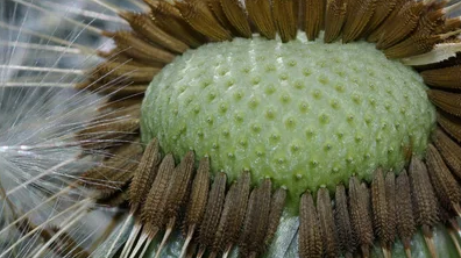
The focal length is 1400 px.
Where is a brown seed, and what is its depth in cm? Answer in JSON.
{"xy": [382, 209], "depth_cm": 5.7}
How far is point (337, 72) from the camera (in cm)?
5.8
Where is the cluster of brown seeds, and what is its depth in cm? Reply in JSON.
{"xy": [283, 20], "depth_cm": 5.9}
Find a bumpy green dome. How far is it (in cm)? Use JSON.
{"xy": [289, 109], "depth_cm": 5.6}
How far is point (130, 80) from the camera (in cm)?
6.2
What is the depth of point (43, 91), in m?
0.07
